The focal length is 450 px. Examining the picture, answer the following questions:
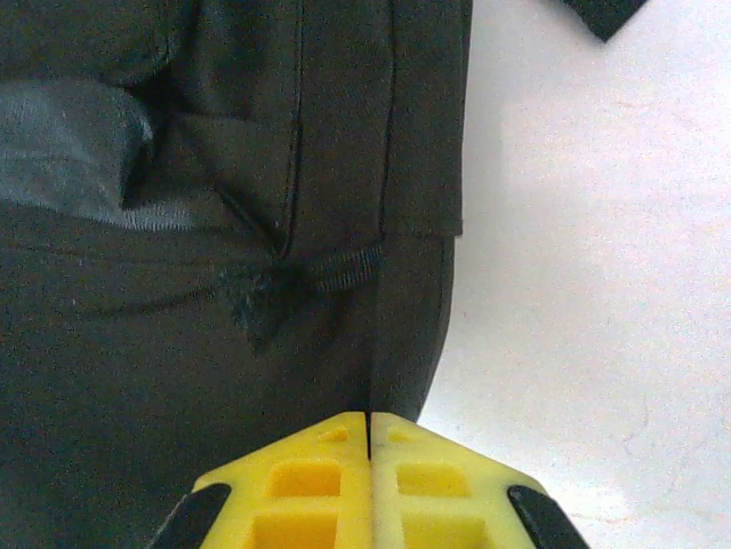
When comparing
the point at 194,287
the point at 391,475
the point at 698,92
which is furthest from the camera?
the point at 194,287

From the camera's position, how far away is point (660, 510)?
169mm

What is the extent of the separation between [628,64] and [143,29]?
18.9 cm

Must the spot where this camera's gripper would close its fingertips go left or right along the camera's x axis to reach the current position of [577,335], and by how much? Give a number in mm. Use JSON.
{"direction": "right", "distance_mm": 81}

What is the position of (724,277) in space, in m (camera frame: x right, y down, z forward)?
(0.124, 0.001, 0.152)

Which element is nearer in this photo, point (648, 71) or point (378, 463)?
point (378, 463)

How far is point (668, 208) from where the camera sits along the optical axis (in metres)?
0.155

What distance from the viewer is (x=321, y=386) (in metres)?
0.169

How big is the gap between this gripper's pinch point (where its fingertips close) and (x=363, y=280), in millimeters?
75

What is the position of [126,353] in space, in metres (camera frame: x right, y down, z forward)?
(-0.104, 0.035, 0.196)

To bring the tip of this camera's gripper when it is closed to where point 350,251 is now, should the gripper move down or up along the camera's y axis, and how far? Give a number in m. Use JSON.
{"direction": "up", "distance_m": 0.042}

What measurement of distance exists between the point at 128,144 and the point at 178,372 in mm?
99

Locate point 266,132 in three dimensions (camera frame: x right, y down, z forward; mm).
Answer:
(-39, -58, 182)

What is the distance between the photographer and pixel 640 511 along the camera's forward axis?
17.1 cm

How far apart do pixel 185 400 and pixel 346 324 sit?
3.13 inches

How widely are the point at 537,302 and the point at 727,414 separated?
2.91 inches

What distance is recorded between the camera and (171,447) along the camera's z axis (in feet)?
0.615

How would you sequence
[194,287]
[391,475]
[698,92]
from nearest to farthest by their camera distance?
1. [391,475]
2. [698,92]
3. [194,287]

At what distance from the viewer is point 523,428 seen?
18.3cm

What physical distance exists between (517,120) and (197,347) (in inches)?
6.14

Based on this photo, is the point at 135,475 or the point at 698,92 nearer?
the point at 698,92

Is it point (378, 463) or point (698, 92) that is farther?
point (698, 92)

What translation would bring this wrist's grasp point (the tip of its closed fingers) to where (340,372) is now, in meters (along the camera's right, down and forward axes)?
(-0.010, 0.002, 0.072)

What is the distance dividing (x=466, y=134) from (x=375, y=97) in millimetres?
40

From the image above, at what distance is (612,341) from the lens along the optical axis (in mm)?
167

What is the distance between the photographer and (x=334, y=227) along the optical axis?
0.560 ft

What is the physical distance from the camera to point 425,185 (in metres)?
0.148
